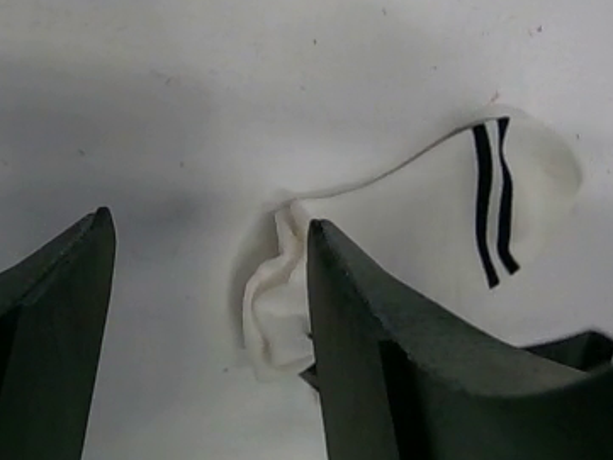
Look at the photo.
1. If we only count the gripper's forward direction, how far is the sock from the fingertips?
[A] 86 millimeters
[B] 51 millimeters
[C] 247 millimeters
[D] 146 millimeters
A
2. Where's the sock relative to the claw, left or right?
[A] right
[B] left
A
